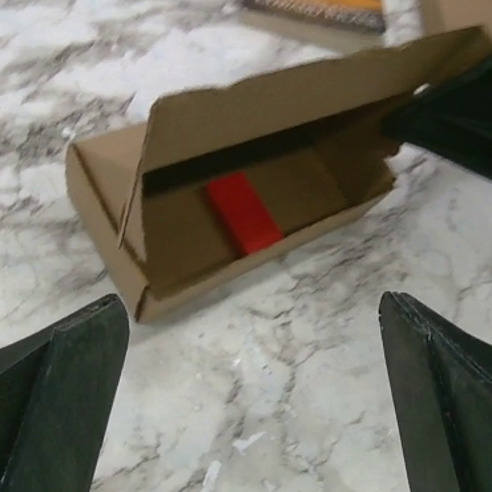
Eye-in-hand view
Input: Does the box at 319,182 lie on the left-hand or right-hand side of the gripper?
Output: Should be right.
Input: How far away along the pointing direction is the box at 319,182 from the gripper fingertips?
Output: I'd say 0.194 meters.
